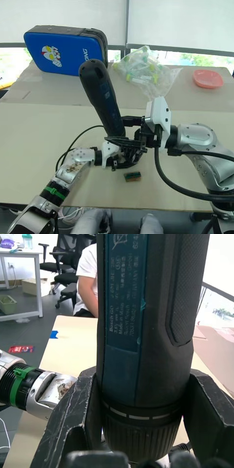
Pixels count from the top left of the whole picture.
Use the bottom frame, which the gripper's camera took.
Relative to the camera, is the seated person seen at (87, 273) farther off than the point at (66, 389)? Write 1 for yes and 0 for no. 1
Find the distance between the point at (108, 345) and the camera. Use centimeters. 6.6
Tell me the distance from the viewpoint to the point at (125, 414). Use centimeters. 7.2
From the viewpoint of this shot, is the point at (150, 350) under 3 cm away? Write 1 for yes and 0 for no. 0
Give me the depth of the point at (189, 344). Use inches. 2.6
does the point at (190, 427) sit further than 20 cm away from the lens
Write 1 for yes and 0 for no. 0
